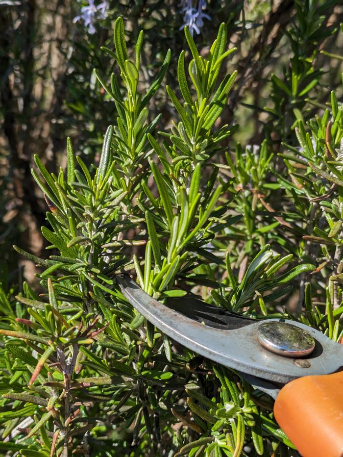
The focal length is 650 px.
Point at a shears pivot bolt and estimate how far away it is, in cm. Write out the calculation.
Pixel: (285, 339)
Opposite edges: (257, 330), (314, 347)
Apparent size = sqrt((314 - 257)**2 + (347 - 330)**2) = 59 px
Physical size ~ 1.9 cm
Depth = focal length * physical size / apparent size = 650 * 1.9 / 59 = 20.9 cm
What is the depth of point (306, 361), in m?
0.208
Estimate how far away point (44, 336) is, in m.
0.218
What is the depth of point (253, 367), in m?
0.202
